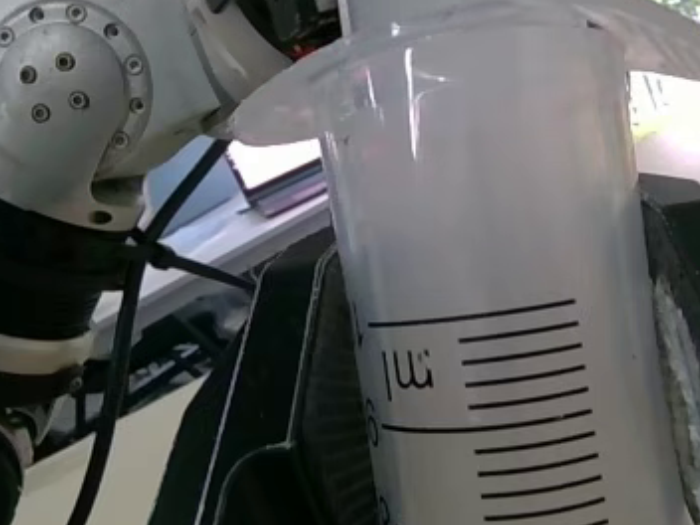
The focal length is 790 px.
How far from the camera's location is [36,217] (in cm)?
24.2

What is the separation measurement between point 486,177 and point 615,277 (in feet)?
0.054

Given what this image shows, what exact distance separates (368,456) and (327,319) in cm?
1.6

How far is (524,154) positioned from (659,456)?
35 mm

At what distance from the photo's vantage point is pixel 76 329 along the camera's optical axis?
0.271 m

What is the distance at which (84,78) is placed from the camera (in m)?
0.223

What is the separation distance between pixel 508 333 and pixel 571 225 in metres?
0.012

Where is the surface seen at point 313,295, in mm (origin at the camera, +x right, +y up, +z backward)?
(-4, -3, -81)

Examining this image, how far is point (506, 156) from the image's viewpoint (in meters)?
0.076

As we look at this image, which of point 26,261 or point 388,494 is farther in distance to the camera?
point 26,261

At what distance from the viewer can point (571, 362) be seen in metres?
0.076

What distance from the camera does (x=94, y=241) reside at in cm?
25.6

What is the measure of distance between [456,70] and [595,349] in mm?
31

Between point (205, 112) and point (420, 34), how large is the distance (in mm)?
172

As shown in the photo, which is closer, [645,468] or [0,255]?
[645,468]

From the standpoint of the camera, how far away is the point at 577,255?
76 millimetres

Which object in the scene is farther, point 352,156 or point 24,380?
point 24,380

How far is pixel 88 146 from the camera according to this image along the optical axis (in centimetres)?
23.5

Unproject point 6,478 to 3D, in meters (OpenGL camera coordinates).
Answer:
(-0.109, -0.068, -0.267)

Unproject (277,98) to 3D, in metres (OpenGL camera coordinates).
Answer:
(-0.008, 0.019, -0.089)

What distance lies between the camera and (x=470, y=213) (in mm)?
76
